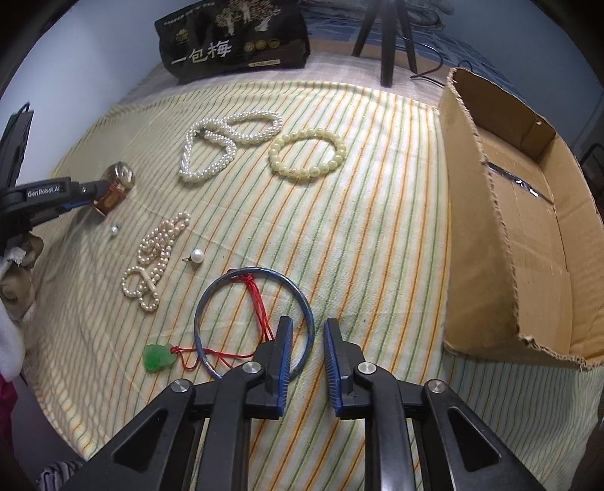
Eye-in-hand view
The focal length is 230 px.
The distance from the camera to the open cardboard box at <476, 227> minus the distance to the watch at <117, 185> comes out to -7.3 centimetres.
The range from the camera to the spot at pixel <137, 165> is 18.8 centimetres.
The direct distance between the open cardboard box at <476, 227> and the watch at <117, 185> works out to 27.7 centimetres.
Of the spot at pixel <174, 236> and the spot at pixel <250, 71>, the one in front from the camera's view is the spot at pixel <174, 236>.
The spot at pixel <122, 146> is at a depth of 20.8 centimetres.
